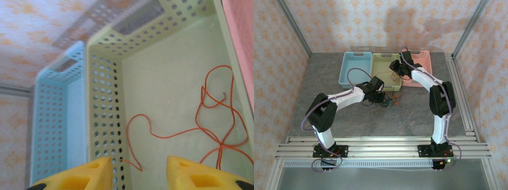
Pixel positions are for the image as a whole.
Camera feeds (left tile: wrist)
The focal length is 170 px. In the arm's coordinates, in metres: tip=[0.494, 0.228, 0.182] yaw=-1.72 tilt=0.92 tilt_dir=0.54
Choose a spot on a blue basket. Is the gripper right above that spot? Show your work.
Blue basket: pixel (55, 128)
Spot straight below the gripper: (218, 148)
Gap right in the image ≈ -0.371 m
Gap up in the image ≈ 0.034 m
Image right, in the arm's axes = (cos(yaw), sin(yaw)) = (cos(-1.72), sin(-1.72)) = (-0.149, -0.989)
Image up, in the arm's axes = (-sin(yaw), cos(yaw)) = (0.989, -0.149)
Move = gap right × image right + gap up × image up = -0.371 × (-0.149, -0.989) + 0.034 × (0.989, -0.149) = (0.089, 0.362) m
Goal = tip + move = (0.494, 0.228) + (0.089, 0.362) = (0.583, 0.590) m
Length of the move = √(0.089² + 0.362²) = 0.373 m
Lined up (within 0.02 m)? 0.373 ≥ 0.02, so no
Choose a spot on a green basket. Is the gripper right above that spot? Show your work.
Green basket: pixel (102, 107)
Spot straight below the gripper: (218, 148)
Gap right in the image ≈ -0.168 m
Gap up in the image ≈ 0.065 m
Image right, in the arm's axes = (cos(yaw), sin(yaw)) = (cos(-1.72), sin(-1.72)) = (-0.149, -0.989)
Image up, in the arm's axes = (-sin(yaw), cos(yaw)) = (0.989, -0.149)
Move = gap right × image right + gap up × image up = -0.168 × (-0.149, -0.989) + 0.065 × (0.989, -0.149) = (0.089, 0.156) m
Goal = tip + move = (0.494, 0.228) + (0.089, 0.156) = (0.583, 0.384) m
Length of the move = √(0.089² + 0.156²) = 0.180 m
Lined up (within 0.02 m)? 0.180 ≥ 0.02, so no
